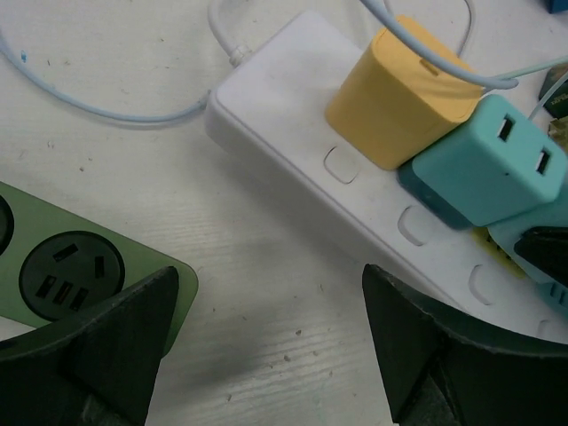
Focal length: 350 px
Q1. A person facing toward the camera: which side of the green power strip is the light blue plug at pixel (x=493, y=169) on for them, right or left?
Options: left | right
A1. left

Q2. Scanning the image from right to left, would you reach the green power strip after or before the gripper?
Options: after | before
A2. after

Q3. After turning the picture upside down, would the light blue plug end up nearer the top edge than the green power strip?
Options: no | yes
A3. no

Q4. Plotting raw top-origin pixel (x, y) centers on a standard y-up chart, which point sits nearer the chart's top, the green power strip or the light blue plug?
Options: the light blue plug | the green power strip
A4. the green power strip

